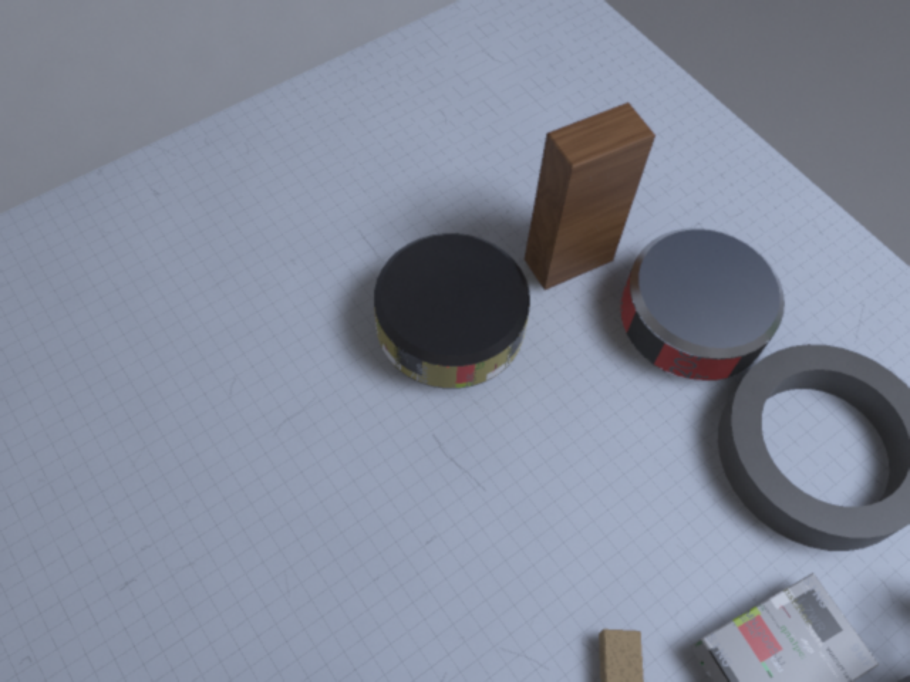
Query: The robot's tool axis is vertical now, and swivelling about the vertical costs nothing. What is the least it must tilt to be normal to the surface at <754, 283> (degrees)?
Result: 0 deg.
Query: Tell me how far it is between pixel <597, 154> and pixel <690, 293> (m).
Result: 0.102 meters.
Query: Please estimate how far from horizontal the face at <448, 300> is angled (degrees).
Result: 0 deg.
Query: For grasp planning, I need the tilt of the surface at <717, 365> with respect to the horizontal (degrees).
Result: 89 deg.
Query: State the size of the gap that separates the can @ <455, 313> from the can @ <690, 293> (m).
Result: 0.055 meters.
